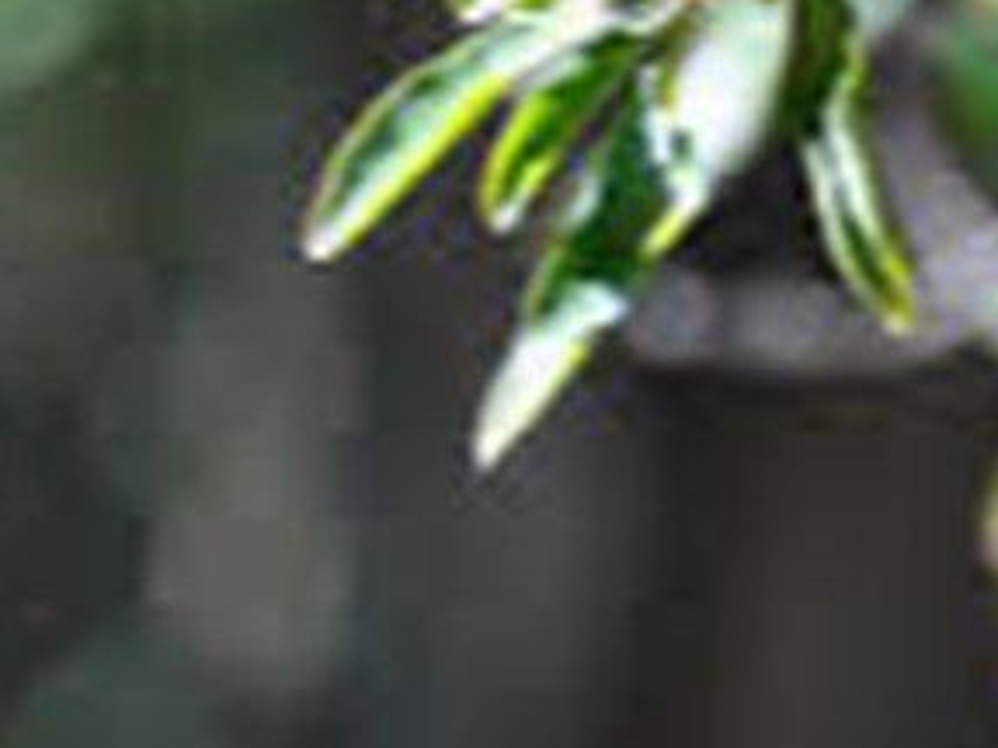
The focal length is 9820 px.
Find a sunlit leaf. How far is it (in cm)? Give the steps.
Location: (592, 266)
Edges: (485, 467), (665, 123)
Apparent size = √((665 − 485)² + (467 − 123)²) = 388 px
Real size ≈ 5.1 cm
Distance = focal length × real size / apparent size = 9820 × 5.1 / 388 = 129.1 cm
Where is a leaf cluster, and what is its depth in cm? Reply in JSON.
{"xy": [641, 5], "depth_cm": 131.9}
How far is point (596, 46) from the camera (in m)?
1.293
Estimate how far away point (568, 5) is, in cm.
129.1
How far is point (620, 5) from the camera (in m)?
1.317
